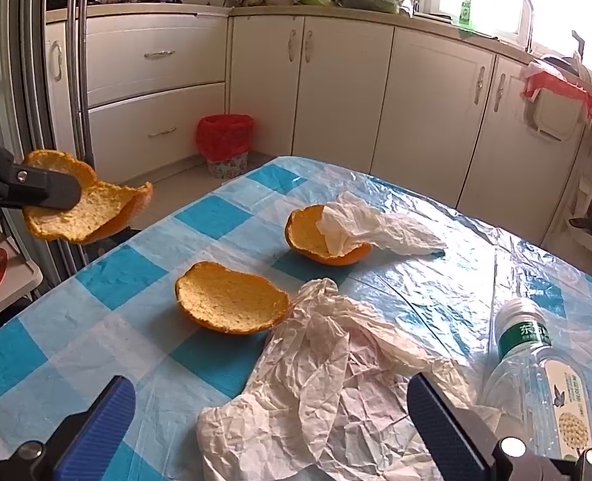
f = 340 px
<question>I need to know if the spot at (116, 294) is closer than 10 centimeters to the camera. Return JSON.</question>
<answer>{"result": false}</answer>
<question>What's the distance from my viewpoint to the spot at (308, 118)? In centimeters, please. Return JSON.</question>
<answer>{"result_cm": 135.6}</answer>
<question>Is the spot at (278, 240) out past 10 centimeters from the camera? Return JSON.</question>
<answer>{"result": true}</answer>
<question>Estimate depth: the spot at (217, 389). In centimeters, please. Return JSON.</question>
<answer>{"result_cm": 16.6}</answer>
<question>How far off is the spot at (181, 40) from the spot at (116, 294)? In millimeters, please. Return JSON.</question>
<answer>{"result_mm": 1299}</answer>
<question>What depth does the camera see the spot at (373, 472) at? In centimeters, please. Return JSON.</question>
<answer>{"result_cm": 13.2}</answer>
